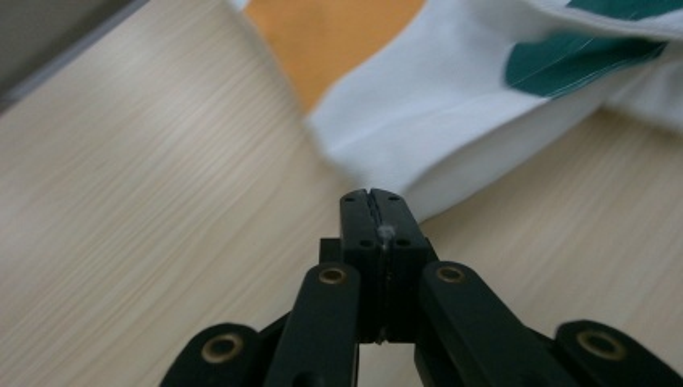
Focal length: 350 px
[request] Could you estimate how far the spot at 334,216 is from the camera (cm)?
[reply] It's roughly 17.5 centimeters from the lens.
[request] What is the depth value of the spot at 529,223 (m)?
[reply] That's 0.145 meters.
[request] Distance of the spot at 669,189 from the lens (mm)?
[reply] Around 135 millimeters.
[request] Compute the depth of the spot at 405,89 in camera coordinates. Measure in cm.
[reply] Its depth is about 19.0 centimeters.
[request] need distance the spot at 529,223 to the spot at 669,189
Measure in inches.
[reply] It's about 2.0 inches.
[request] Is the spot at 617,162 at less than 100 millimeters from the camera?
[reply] nope
